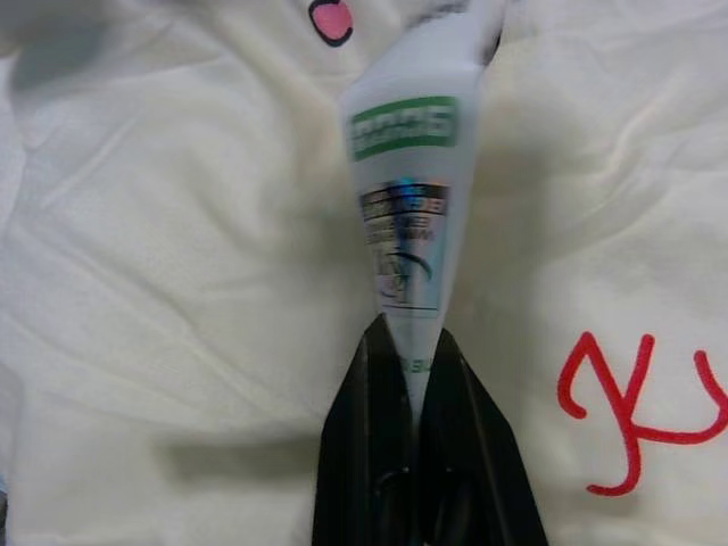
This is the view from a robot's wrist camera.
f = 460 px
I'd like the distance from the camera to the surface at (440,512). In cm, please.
6.6
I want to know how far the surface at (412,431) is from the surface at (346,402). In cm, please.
1.2
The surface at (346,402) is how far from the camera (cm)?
7.5
